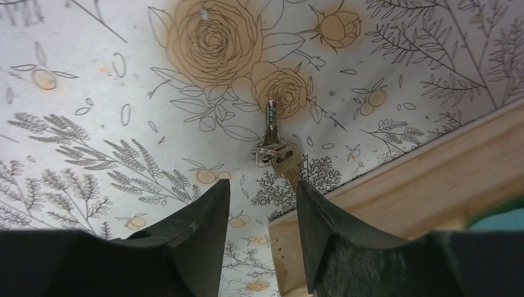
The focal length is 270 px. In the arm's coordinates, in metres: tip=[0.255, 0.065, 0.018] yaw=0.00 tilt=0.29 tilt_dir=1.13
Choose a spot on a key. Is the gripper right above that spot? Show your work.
Key: at (284, 164)
Going straight down, the gripper lands at: (260, 167)
Error right in the image ≈ 0.014 m
Error up in the image ≈ 0.006 m
Image right, in the arm's axes = (cos(yaw), sin(yaw)) = (cos(0.00), sin(0.00)) = (1.000, 0.000)
Image up, in the arm's axes = (-sin(yaw), cos(yaw)) = (0.000, 1.000)
Move = error right * image right + error up * image up = 0.014 * (1.000, 0.000) + 0.006 * (0.000, 1.000) = (0.014, 0.006) m
New position = tip + move = (0.255, 0.065) + (0.014, 0.006) = (0.269, 0.071) m
Distance to move = sqrt(0.014^2 + 0.006^2) = 0.015 m
Lined up (within 0.02 m)? 0.015 < 0.02, so yes
